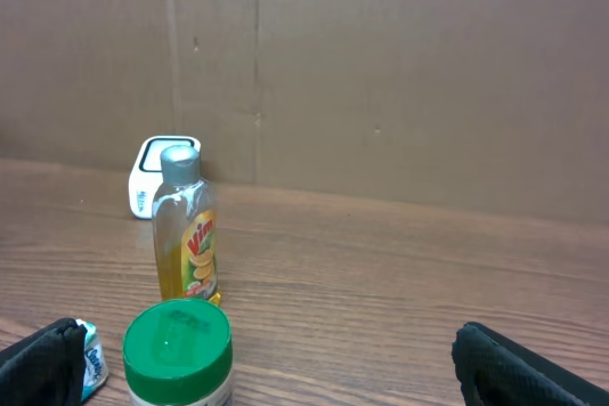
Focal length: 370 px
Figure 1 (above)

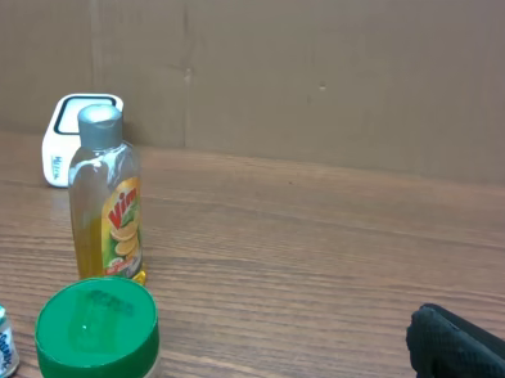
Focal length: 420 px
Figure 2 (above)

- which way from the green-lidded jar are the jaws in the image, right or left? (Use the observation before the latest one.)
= right
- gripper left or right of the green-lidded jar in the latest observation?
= right
